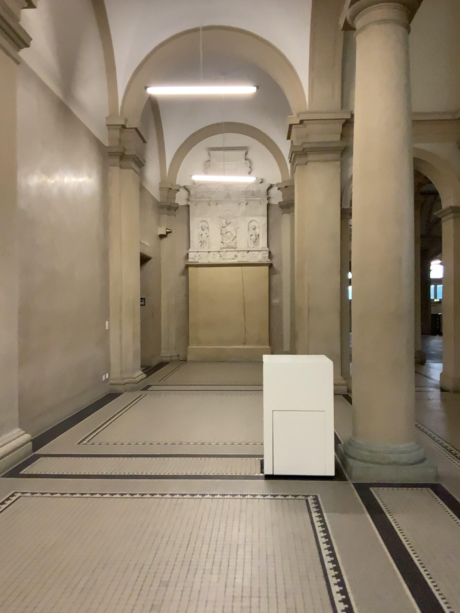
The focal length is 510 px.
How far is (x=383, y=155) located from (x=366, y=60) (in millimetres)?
918

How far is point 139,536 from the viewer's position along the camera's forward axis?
325 cm

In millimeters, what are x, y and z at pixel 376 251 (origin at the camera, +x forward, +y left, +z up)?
(4410, -1256, 461)

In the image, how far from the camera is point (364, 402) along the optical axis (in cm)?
448

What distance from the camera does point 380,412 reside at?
4.41 m

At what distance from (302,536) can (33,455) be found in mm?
2813

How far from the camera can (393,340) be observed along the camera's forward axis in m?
4.43

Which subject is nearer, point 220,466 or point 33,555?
point 33,555

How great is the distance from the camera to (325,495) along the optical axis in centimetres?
393

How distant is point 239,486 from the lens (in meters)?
4.14

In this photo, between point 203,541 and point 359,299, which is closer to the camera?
point 203,541

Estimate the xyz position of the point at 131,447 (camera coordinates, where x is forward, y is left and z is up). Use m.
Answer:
(4.97, 0.97, -1.40)

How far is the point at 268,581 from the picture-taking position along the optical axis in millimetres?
2729

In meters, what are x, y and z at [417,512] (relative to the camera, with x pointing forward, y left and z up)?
(3.61, -1.32, -1.47)

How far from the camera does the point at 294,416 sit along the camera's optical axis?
435 cm

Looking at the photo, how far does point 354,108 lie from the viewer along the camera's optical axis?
183 inches

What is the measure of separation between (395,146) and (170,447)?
3454mm

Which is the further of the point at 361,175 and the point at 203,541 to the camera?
the point at 361,175

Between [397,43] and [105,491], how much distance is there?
4465mm

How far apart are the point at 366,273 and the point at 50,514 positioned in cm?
315

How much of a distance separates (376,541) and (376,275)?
2.15 metres
